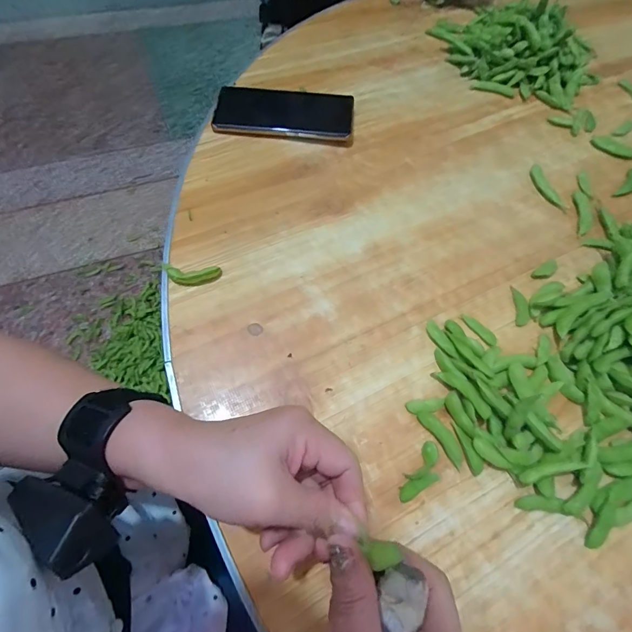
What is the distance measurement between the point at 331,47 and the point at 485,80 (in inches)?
8.44

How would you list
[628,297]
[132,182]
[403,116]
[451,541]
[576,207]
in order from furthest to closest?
[132,182] > [403,116] > [576,207] > [628,297] > [451,541]

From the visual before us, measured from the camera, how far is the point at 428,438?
0.958 feet

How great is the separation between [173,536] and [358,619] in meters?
0.284

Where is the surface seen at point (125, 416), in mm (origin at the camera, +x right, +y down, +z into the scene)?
(-114, 60, 215)

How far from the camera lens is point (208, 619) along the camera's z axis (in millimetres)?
366

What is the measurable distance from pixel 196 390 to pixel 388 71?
0.486 metres

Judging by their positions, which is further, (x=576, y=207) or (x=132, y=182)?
(x=132, y=182)

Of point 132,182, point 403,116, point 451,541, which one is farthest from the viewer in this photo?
point 132,182

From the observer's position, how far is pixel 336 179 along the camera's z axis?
0.409 meters

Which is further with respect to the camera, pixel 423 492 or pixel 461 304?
pixel 461 304

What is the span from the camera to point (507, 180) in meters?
0.423

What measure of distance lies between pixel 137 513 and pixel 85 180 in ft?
3.991

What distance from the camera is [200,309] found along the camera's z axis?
331mm

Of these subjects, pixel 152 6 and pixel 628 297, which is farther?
pixel 152 6

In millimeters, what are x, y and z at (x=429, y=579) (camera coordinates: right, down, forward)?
(59, 136, 187)

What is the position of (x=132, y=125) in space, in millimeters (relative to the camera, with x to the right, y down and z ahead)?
(-642, -667, 1262)

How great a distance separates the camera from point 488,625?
0.242 m

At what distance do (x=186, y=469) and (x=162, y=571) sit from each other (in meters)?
0.237

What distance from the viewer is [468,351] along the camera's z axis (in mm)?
318

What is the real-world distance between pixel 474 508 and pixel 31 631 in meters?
0.273

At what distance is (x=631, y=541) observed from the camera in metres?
0.269

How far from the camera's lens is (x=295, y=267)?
0.358 meters
